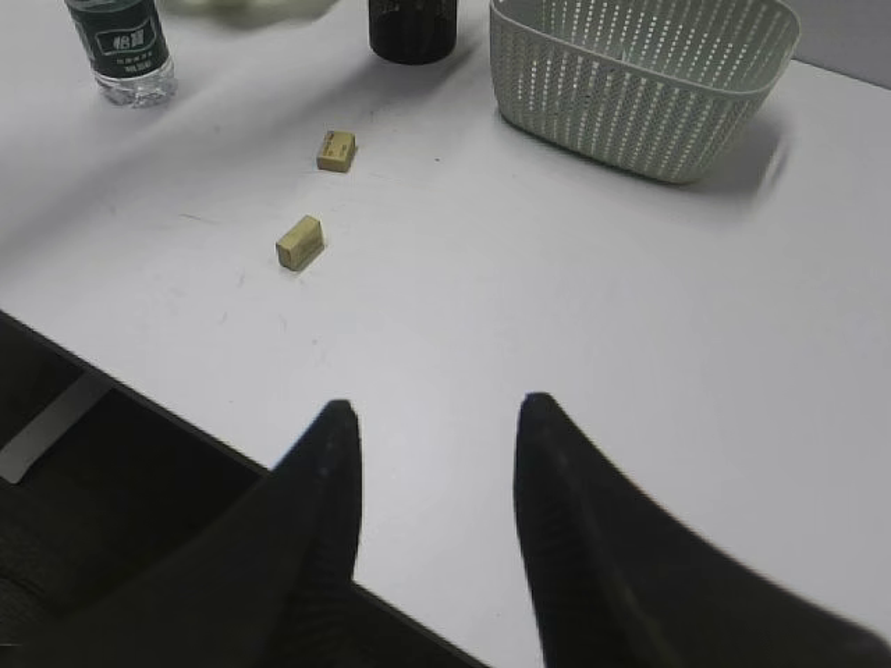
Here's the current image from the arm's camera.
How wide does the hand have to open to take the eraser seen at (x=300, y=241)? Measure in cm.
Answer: ~4cm
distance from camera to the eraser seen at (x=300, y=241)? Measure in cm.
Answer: ~43cm
